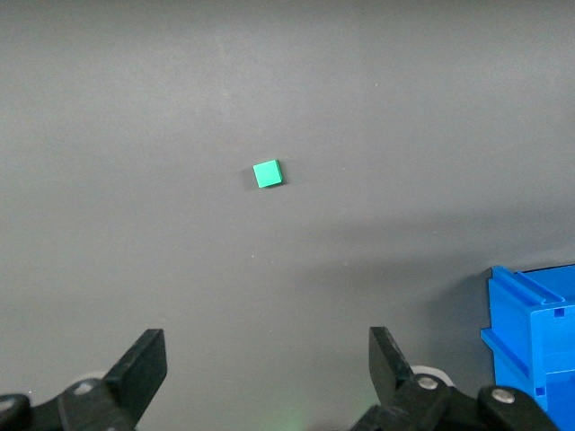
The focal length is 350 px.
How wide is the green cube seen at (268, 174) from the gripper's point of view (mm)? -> about 37 mm
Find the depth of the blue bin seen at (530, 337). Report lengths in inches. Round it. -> about 18 in
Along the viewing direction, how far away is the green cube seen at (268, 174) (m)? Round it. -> about 0.54 m
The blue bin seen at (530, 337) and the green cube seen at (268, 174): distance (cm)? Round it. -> about 43 cm
